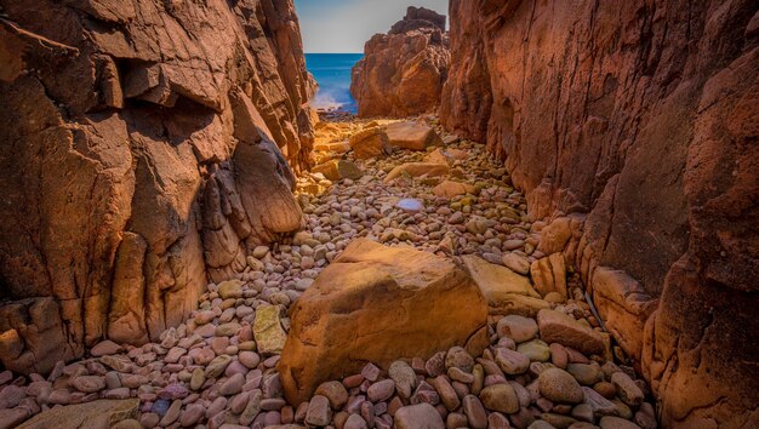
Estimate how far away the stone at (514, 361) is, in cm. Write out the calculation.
Opposite edges: (495, 357), (529, 367)
Actual size ≈ 24.2 cm
Size in the image = √((529 - 495)² + (367 - 357)²) = 35 px
Focal length ≈ 310 px
Distance from the camera = focal length × actual size / size in the image = 310 × 24.2 / 35 = 214.3 cm
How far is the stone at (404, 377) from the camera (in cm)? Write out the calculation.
Opposite edges: (393, 361), (410, 396)
Actual size ≈ 25.0 cm
Size in the image = √((410 - 393)² + (396 - 361)²) = 39 px
Distance from the camera = focal length × actual size / size in the image = 310 × 25.0 / 39 = 198.7 cm
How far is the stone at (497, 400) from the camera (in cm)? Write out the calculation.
Opposite edges: (479, 397), (518, 397)
Actual size ≈ 23.6 cm
Size in the image = 518 - 479 = 39 px
Distance from the camera = focal length × actual size / size in the image = 310 × 23.6 / 39 = 187.6 cm
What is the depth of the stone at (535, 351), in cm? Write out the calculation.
Opposite edges: (516, 350), (550, 350)
Actual size ≈ 23.8 cm
Size in the image = 550 - 516 = 34 px
Distance from the camera = focal length × actual size / size in the image = 310 × 23.8 / 34 = 217.0 cm
